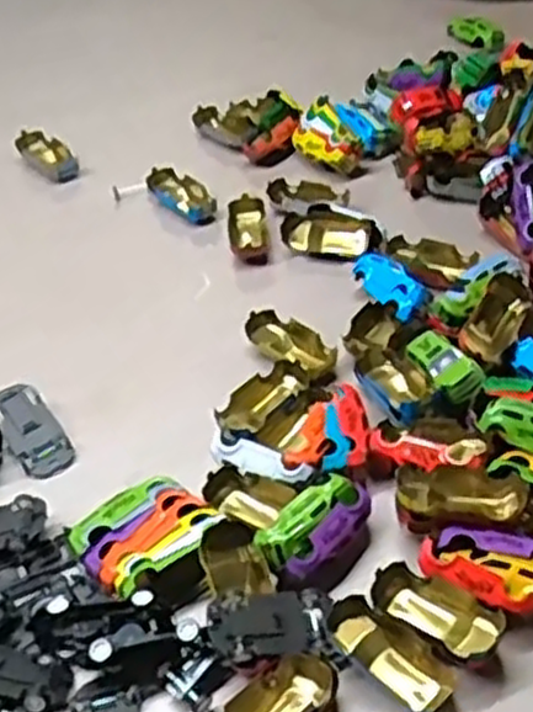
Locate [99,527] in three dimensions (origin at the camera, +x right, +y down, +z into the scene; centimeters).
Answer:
(-8.3, 8.7, 45.4)

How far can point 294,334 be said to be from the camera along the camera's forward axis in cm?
58.1

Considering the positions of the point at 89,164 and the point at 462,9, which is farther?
the point at 462,9

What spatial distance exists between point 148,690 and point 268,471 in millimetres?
127

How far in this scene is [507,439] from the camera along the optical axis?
47.6 cm

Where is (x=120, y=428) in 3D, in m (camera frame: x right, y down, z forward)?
(-0.087, 0.044, 0.546)

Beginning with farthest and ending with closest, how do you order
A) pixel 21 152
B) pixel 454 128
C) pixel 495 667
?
pixel 21 152, pixel 454 128, pixel 495 667

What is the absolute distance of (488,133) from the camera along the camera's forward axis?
69.6cm

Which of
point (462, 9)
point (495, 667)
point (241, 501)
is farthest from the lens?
point (462, 9)

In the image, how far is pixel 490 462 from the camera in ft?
1.532

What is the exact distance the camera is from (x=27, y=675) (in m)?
0.411

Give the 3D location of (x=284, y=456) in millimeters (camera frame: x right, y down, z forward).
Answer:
(10, 54, 479)

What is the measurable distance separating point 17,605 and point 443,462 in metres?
0.229

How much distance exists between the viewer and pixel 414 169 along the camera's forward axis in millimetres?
693

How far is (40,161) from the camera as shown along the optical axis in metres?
0.764

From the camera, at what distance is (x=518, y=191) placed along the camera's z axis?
619 millimetres

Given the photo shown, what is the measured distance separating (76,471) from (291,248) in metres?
0.238

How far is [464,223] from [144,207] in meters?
0.248

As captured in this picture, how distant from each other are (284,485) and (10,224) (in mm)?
363

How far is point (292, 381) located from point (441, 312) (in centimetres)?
10.3

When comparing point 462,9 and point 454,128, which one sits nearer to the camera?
point 454,128

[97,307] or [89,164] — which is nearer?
[97,307]

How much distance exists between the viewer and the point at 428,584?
0.427 meters
